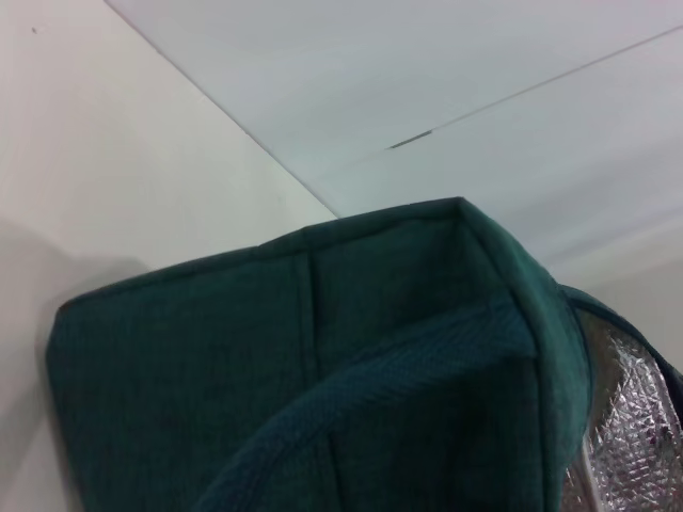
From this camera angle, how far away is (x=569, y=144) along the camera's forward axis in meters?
0.73

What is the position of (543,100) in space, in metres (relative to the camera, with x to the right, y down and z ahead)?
(0.200, -0.152, 0.627)

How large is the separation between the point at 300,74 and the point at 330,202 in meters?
0.24

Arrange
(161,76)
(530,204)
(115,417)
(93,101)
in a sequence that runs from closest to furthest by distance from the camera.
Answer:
1. (115,417)
2. (93,101)
3. (161,76)
4. (530,204)

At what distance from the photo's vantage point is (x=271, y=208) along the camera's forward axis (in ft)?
1.88

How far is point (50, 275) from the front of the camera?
27.8cm

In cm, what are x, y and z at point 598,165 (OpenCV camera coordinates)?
(32.6, -11.5, 81.2)

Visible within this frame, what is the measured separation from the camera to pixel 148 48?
436 mm

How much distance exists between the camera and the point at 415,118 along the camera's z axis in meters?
0.60

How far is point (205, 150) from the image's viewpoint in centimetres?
47.6

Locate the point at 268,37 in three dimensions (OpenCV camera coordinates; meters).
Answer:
(-0.046, -0.154, 0.455)

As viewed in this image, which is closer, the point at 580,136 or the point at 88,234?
the point at 88,234

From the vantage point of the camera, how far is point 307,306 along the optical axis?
0.22 metres

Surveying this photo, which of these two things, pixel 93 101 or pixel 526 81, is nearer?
pixel 93 101

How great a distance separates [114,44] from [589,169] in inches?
24.27

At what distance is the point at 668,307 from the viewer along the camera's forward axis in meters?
1.44

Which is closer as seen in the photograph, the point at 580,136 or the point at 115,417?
the point at 115,417

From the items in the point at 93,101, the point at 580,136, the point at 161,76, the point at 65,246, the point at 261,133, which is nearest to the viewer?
the point at 65,246

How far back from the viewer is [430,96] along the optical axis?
1.881 feet

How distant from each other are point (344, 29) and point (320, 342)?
315mm

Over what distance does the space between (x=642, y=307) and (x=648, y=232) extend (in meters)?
0.36

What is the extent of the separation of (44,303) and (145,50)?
225mm

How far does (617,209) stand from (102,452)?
3.042 ft
